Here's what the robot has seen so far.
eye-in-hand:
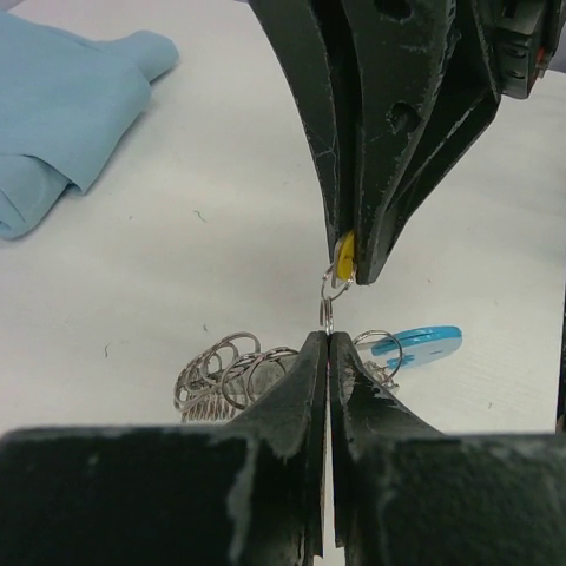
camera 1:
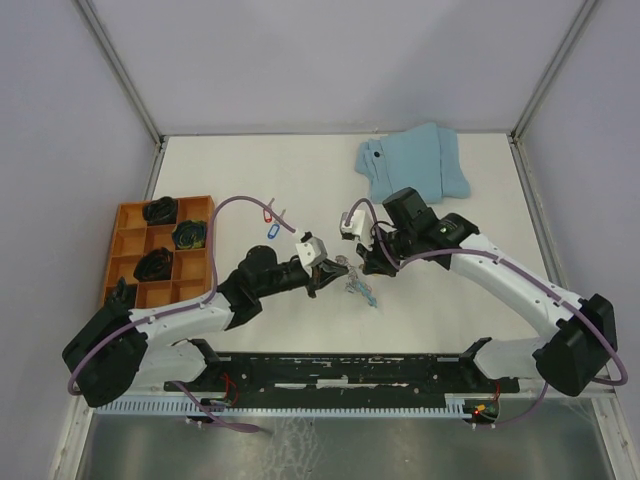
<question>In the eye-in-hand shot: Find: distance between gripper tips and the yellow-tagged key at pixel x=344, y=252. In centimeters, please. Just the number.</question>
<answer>3</answer>
